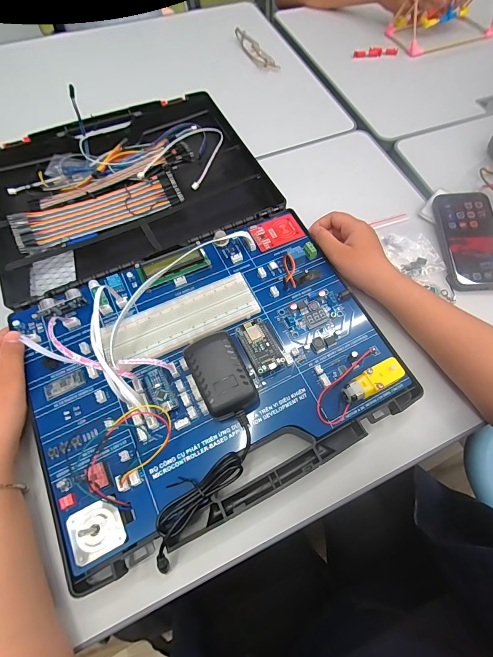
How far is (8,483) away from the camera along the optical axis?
310 millimetres

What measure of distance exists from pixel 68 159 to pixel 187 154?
17.5 cm

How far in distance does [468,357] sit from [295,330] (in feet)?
0.597

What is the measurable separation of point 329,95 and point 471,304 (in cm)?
46.4

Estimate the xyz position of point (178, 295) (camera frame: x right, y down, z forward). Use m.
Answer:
(-0.073, -0.037, 0.388)

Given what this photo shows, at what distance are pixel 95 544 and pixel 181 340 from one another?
7.57 inches

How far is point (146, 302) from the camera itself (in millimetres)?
385

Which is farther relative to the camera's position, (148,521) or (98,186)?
(98,186)

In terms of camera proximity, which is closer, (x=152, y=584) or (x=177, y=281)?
(x=152, y=584)

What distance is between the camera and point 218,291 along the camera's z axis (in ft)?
1.225

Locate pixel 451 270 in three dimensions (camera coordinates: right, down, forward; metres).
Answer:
(0.279, -0.078, 0.410)

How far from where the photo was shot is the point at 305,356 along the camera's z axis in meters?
0.340

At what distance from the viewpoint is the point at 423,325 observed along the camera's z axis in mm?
336

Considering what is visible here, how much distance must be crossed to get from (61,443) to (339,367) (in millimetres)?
278

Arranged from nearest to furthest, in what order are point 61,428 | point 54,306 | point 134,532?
point 134,532 < point 61,428 < point 54,306

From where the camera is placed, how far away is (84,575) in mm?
283

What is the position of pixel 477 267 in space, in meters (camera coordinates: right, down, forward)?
(0.308, -0.080, 0.397)

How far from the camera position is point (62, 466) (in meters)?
0.315

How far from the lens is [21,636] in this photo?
255 millimetres

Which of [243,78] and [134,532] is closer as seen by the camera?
[134,532]

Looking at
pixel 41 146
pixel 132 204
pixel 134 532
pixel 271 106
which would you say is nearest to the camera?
pixel 134 532

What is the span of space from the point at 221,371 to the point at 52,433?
6.76 inches

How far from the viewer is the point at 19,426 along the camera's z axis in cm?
33.3
